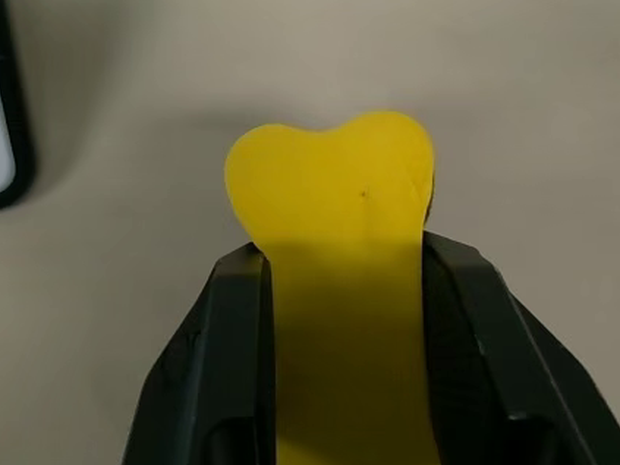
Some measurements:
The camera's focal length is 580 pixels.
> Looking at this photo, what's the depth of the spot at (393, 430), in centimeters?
About 8.6 cm from the camera.
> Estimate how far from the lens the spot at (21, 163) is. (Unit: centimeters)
I'd say 13.6 cm.
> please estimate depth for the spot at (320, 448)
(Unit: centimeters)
Around 8.6 cm.
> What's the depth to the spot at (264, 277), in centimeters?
8.3 cm, roughly.
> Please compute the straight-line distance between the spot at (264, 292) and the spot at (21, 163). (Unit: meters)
It comes to 0.089 m.
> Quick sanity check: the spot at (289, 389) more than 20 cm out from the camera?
nope
